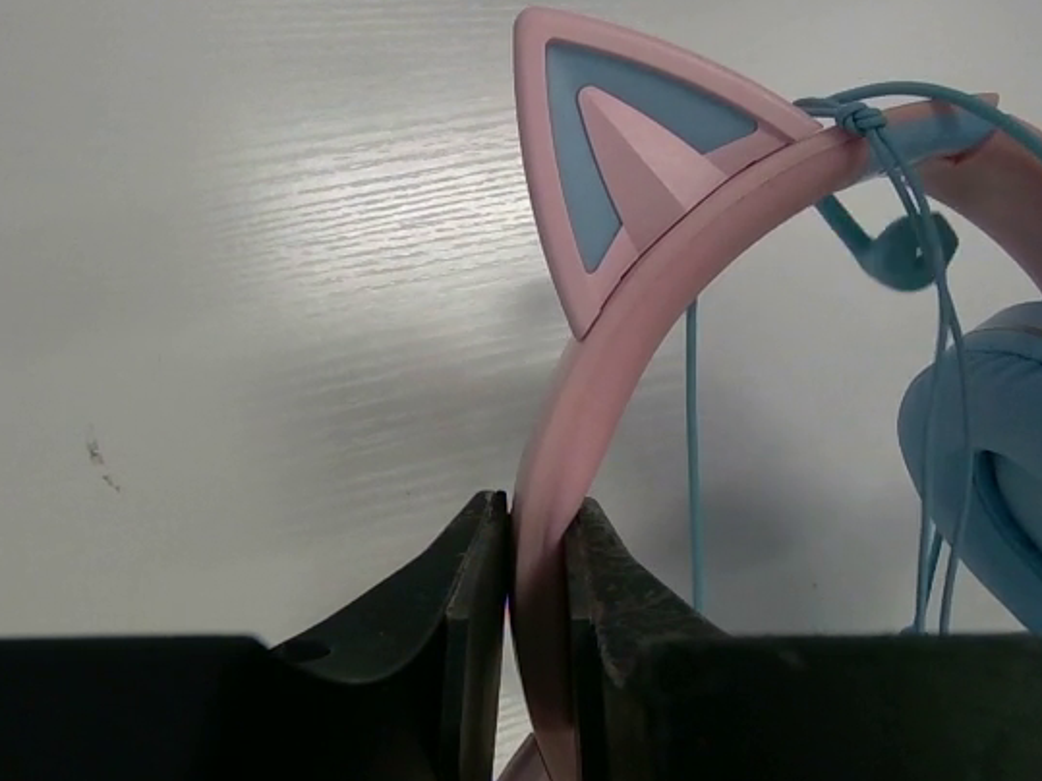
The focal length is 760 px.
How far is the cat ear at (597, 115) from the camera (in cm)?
12.2
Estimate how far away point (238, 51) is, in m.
0.200
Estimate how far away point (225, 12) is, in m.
0.199
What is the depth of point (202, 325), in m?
0.195
